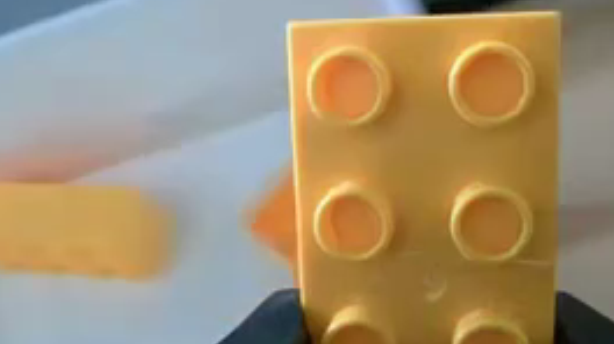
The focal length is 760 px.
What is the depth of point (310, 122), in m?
0.089
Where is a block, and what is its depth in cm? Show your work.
Pixel: (424, 91)
Edges: (298, 260), (554, 260)
Size in the image = 554 - 298 = 256 px
Physical size ~ 3.0 cm
Depth = focal length * physical size / size in the image = 760 * 3.0 / 256 = 8.9 cm
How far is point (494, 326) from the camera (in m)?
0.088
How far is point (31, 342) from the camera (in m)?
0.261
